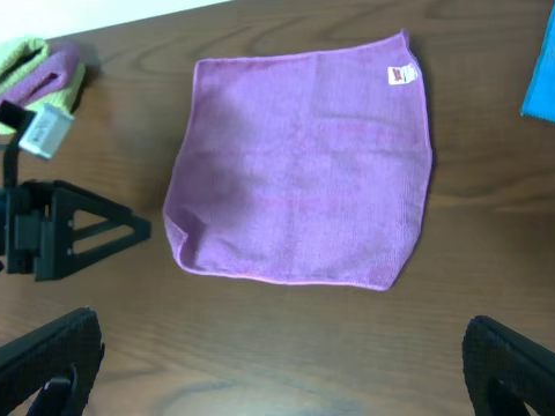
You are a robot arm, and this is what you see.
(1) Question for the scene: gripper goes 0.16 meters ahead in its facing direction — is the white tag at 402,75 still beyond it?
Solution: yes
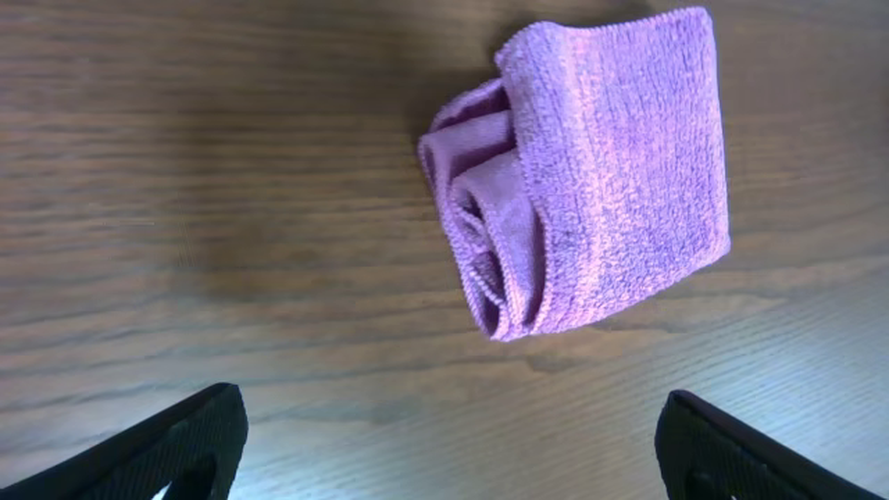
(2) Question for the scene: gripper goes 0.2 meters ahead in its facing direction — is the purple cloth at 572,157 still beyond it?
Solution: no
